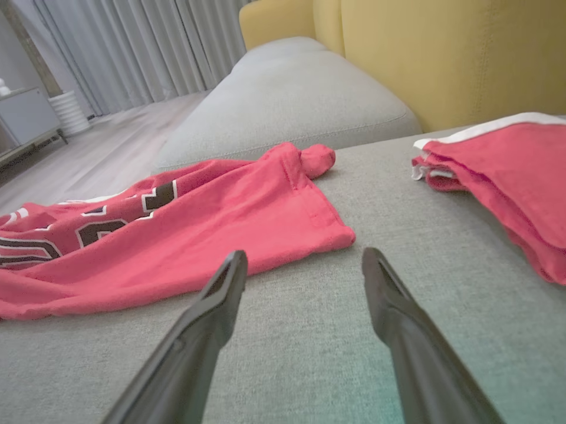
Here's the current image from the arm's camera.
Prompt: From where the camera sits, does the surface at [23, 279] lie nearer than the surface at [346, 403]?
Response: no

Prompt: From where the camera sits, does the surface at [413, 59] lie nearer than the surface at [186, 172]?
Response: no

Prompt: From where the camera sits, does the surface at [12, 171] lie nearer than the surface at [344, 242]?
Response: no

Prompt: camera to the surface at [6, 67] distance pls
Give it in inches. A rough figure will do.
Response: The camera is 103 inches from the surface at [6, 67].

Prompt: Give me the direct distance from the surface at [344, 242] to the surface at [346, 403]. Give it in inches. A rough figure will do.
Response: Best guess: 4 inches.

